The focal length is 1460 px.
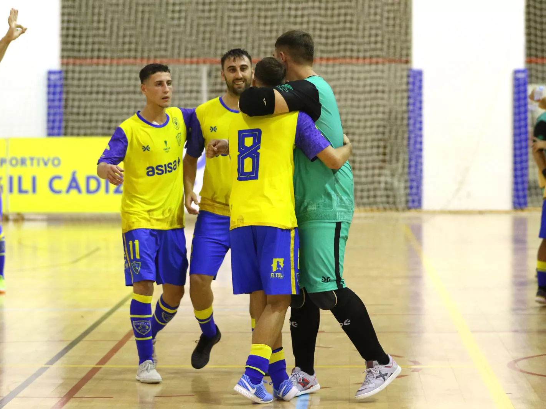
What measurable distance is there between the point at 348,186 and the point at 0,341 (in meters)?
3.64

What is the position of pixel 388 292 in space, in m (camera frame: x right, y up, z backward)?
(1.09, -0.83, -13.78)

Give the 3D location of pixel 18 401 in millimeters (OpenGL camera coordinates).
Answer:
(-1311, -1015, -7513)

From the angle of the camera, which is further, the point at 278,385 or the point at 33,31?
the point at 33,31

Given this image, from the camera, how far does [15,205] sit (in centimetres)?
2779

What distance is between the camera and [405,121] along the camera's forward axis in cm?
3354

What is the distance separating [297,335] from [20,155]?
20572 millimetres

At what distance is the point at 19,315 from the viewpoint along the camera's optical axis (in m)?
12.0

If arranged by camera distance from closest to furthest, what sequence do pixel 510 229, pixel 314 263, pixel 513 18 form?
pixel 314 263, pixel 510 229, pixel 513 18

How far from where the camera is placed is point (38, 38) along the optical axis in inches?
1309

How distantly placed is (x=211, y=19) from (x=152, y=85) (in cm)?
2689

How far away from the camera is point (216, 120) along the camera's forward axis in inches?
346

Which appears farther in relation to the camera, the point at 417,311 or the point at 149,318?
the point at 417,311

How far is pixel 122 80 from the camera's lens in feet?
115

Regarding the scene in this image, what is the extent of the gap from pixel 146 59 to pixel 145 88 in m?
26.4

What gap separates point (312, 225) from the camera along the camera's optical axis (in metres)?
7.37

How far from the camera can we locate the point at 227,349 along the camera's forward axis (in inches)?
385

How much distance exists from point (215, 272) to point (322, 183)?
56.4 inches

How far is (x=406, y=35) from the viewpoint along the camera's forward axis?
112 ft

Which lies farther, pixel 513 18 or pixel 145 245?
pixel 513 18

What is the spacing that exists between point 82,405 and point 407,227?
18.6 metres

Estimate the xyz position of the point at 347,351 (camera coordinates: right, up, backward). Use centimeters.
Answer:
(49, -96, -956)

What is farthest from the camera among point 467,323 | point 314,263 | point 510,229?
point 510,229
